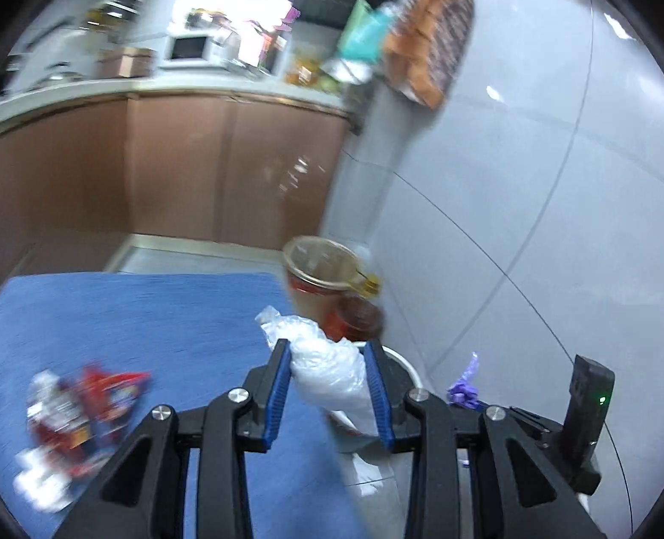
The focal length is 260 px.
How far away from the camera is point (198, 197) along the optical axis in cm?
95.3

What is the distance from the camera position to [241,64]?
0.98m

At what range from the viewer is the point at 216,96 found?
2.393 ft

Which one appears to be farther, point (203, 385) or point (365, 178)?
point (365, 178)

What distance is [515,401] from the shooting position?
0.32 meters

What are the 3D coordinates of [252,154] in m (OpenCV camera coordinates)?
(-0.303, -0.443, 0.901)

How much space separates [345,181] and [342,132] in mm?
209

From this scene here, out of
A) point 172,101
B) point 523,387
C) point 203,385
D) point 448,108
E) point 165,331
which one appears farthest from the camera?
point 172,101

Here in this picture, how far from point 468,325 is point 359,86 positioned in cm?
75.8

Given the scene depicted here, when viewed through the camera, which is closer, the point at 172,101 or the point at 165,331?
the point at 165,331

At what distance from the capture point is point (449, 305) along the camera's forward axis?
536 mm

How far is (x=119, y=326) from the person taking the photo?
255mm

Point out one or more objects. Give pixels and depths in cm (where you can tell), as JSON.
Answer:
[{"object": "crumpled clear plastic bag", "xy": [328, 365]}, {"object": "blue-towelled table", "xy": [162, 313], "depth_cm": 29.7}, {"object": "white-rimmed trash bin", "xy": [400, 361]}]

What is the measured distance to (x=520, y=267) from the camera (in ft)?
1.20

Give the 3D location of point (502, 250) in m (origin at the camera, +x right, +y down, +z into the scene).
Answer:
(0.315, -0.038, 0.409)

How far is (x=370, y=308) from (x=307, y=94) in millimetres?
784

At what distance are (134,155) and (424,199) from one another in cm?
109.5

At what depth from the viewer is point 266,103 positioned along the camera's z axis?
0.79 m
